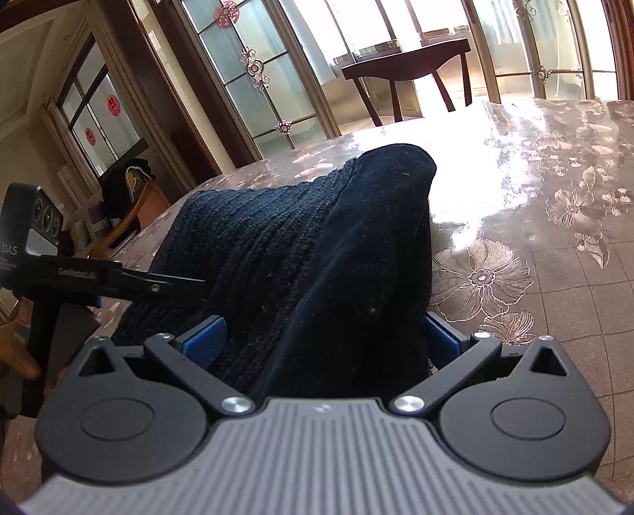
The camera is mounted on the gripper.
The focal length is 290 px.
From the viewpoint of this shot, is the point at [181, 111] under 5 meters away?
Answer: Yep
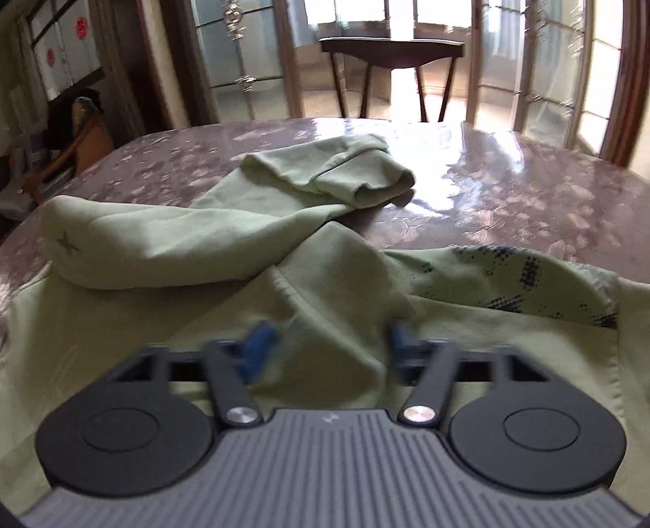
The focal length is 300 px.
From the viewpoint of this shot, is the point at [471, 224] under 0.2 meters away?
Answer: Nope
